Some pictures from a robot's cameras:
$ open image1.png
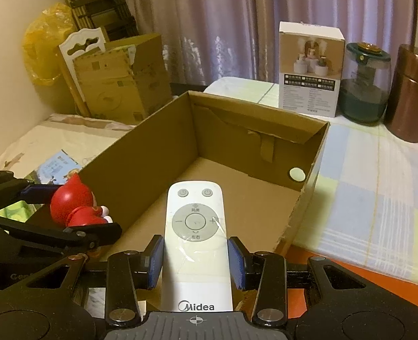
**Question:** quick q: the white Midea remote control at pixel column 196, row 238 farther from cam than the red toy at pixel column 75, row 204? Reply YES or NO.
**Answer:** NO

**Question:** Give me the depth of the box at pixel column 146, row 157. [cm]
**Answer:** Roughly 33.3cm from the viewpoint.

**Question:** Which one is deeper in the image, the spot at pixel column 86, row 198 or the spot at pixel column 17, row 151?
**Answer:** Farther: the spot at pixel column 17, row 151

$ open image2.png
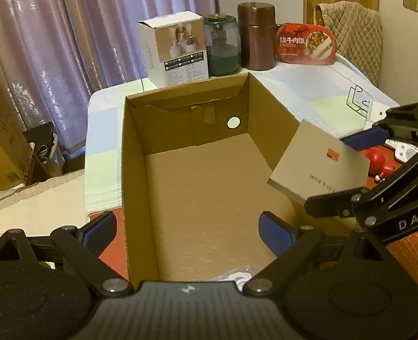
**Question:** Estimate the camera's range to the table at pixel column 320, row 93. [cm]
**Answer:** Estimated at 56.8cm.

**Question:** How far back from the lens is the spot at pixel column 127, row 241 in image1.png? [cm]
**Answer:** Estimated at 32.8cm.

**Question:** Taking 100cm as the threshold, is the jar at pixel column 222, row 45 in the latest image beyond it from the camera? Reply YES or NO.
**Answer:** NO

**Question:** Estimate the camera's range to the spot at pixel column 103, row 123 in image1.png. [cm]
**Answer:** I'd say 114.6cm.

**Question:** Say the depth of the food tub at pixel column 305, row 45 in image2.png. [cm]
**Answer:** Depth: 65.2cm.

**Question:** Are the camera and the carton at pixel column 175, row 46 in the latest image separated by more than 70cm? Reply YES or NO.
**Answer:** NO

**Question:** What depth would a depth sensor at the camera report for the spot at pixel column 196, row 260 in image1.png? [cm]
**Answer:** Its depth is about 13.0cm.

